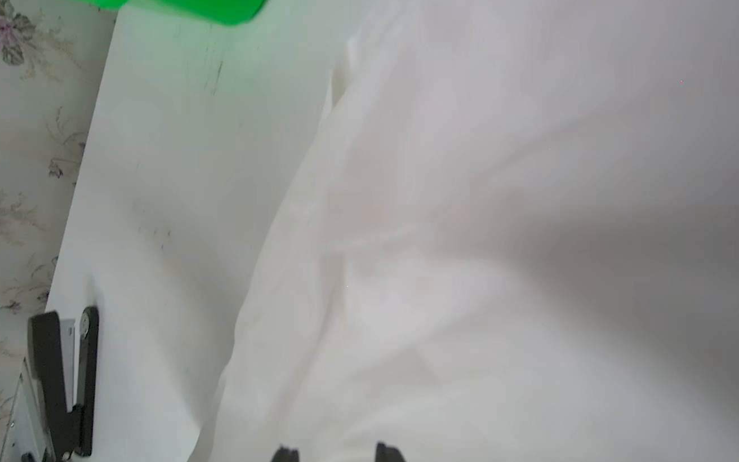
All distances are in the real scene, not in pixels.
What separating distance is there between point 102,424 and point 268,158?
327mm

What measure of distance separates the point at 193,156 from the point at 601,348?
0.299 metres

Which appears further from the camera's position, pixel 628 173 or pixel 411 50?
pixel 411 50

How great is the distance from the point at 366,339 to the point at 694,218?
0.423 feet

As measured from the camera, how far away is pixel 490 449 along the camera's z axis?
0.153 meters

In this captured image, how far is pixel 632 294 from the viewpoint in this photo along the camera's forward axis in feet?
0.450

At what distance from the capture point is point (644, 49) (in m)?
0.146

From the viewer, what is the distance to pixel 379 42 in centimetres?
20.9

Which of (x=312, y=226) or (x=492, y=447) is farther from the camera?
(x=312, y=226)

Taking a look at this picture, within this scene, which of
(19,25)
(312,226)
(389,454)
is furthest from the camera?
(19,25)

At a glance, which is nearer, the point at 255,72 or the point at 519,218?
the point at 519,218

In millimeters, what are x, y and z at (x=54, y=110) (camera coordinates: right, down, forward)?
(-447, -158, 493)

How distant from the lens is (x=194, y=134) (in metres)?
0.310

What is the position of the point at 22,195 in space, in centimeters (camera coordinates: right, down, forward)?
(-50.5, -4.8, 49.6)

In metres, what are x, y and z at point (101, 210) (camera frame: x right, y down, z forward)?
(-0.321, -0.022, 0.416)

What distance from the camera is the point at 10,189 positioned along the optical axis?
48.3 cm

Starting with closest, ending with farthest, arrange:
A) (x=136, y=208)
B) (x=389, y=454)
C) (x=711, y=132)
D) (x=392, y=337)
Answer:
(x=389, y=454), (x=711, y=132), (x=392, y=337), (x=136, y=208)

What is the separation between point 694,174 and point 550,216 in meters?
0.041

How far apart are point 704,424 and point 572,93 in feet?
0.361

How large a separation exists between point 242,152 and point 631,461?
0.257 m

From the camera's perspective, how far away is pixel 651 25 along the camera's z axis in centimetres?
14.6

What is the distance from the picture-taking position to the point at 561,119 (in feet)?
0.512

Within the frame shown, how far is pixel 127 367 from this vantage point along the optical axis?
1.094 feet
